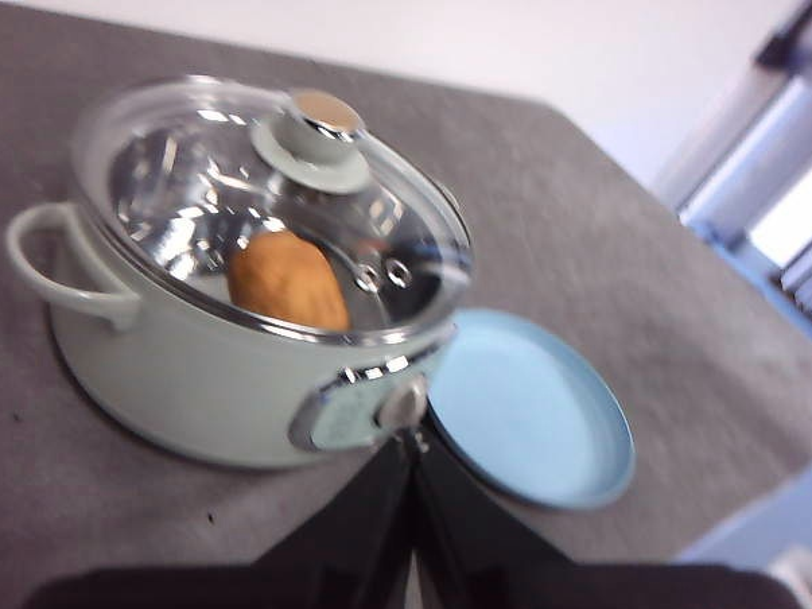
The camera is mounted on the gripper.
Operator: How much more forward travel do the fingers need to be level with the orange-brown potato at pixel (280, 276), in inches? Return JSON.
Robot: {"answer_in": 9.2}
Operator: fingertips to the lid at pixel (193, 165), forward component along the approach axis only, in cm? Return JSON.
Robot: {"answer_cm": 30.7}
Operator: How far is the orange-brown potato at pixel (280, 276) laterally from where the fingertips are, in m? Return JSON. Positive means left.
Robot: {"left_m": 0.077}
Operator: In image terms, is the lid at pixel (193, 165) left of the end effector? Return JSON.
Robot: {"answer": true}
